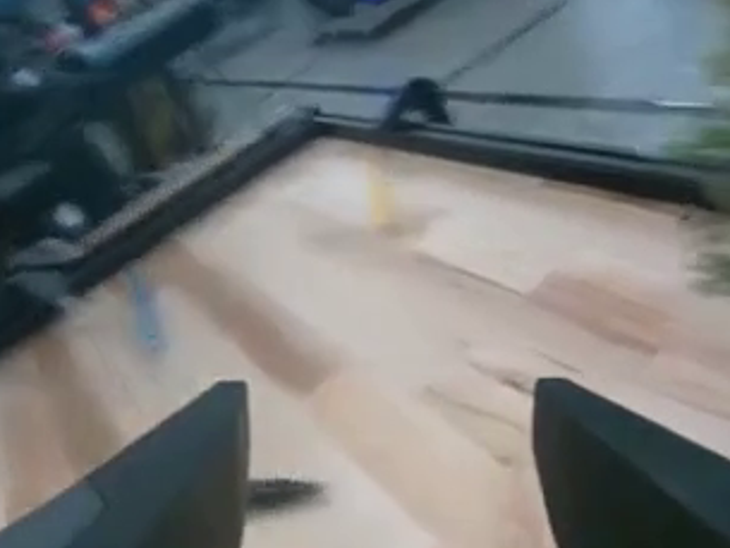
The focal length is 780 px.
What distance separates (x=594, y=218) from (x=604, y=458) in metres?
0.40

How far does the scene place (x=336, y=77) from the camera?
449.5 cm

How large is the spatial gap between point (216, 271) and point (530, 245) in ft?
0.93

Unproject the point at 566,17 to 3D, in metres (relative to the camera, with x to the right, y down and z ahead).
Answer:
(0.932, -1.197, 3.691)

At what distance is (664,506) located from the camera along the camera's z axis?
74mm

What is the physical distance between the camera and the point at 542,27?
12.135 ft

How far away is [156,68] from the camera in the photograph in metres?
1.21

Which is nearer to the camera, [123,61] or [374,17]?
[123,61]

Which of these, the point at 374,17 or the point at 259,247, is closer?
the point at 259,247

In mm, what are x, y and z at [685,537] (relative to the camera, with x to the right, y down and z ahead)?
(28, 24, 71)

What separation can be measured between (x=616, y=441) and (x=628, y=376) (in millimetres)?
277

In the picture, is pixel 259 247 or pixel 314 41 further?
pixel 314 41

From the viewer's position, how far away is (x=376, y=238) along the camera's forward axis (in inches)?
22.28

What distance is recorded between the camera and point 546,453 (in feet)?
0.34

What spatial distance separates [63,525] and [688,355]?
32.3cm

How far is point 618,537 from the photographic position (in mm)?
83

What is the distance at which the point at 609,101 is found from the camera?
2.75m
